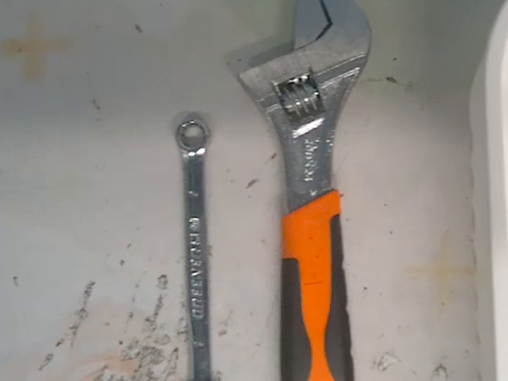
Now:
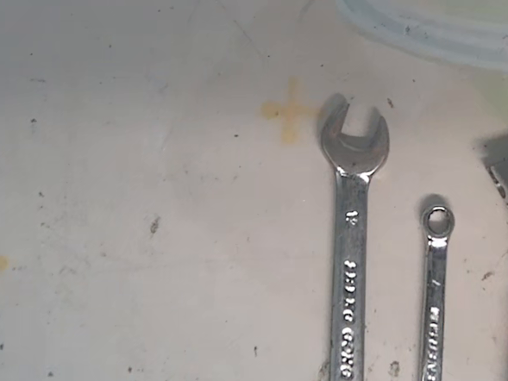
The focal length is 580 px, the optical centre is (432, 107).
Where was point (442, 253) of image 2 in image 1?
[199, 165]
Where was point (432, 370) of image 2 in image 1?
[197, 277]
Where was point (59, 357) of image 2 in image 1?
out of view
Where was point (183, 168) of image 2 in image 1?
out of view
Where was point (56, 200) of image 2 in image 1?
out of view
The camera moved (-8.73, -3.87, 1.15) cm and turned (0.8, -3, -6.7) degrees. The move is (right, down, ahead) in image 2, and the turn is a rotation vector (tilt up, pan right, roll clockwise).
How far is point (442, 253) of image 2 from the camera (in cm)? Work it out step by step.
Match in image 1: (199, 165)
Lens distortion: small, but non-square pixels can throw off triangulation
Estimated depth ~ 22.8 cm
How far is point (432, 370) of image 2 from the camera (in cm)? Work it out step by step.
Match in image 1: (197, 277)
Lens distortion: small, but non-square pixels can throw off triangulation
Estimated depth ~ 22.2 cm
